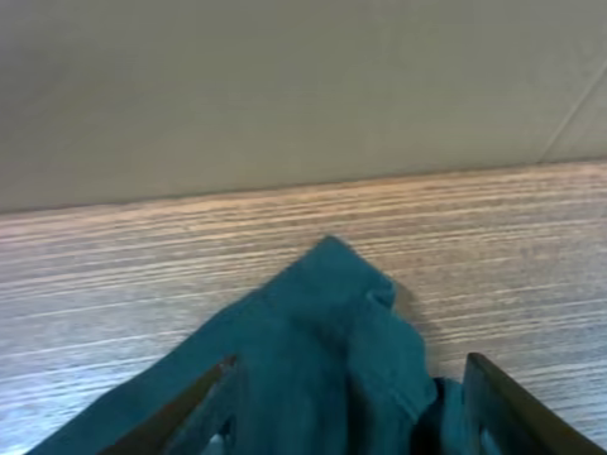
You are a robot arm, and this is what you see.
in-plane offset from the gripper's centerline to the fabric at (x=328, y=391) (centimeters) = left: 1.1 and down: 5.4
